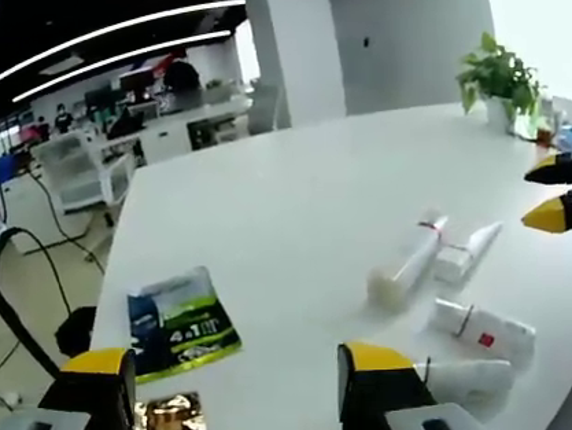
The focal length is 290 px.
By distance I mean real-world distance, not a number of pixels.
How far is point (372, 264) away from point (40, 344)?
5.988 feet

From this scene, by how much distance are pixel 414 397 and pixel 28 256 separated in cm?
321.0

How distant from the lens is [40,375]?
0.927 m

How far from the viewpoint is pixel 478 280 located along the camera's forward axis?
0.291 meters

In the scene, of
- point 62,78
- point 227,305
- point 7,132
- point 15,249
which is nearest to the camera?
point 227,305

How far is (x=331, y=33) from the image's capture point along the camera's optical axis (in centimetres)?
267.7

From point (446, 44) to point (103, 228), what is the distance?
364.3cm

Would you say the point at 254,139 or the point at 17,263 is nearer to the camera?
the point at 254,139

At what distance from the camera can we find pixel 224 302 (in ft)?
1.060

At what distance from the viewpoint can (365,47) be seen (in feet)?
10.008

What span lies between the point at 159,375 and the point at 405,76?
3.348 m

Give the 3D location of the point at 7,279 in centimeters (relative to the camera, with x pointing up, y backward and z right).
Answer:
(-59.2, -164.0, -243.2)

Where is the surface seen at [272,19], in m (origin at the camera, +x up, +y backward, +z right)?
(1.954, -2.457, -0.062)

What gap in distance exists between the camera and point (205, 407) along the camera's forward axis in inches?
8.06

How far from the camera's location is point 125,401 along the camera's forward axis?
71 mm

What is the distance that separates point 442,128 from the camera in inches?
38.09

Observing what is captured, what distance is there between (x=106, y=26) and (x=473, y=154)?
487.9cm

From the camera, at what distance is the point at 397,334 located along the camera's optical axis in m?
0.254

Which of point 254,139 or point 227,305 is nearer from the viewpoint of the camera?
point 227,305

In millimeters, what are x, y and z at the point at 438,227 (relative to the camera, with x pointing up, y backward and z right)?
(-15, -340, 198)

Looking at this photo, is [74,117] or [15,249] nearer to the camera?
[15,249]

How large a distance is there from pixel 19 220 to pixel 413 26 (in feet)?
13.897

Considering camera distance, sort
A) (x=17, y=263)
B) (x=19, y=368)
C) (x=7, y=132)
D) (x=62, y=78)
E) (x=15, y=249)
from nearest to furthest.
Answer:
1. (x=19, y=368)
2. (x=17, y=263)
3. (x=15, y=249)
4. (x=7, y=132)
5. (x=62, y=78)
